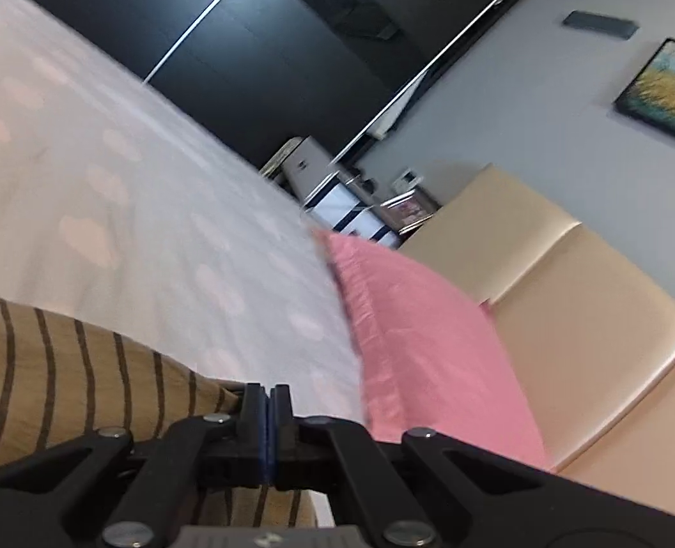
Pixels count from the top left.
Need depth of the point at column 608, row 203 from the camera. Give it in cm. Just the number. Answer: 117.7
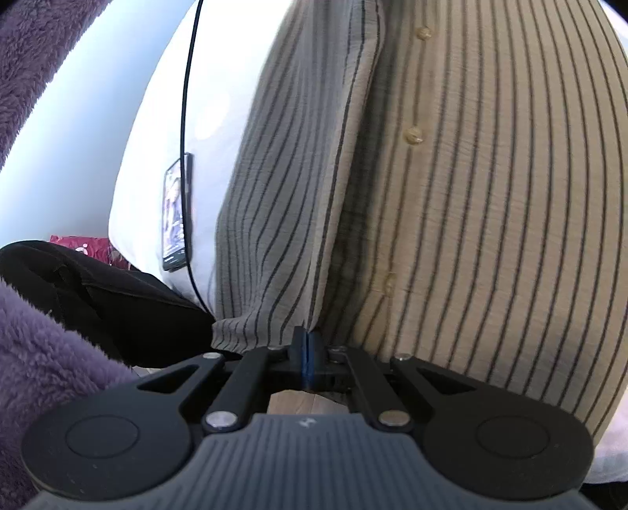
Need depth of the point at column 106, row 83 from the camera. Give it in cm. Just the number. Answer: 104.2
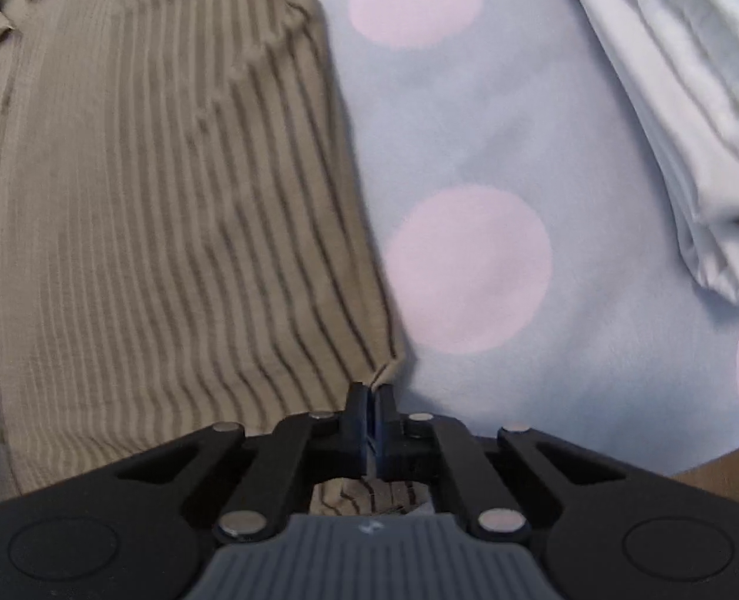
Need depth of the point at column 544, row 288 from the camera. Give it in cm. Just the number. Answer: 17.3
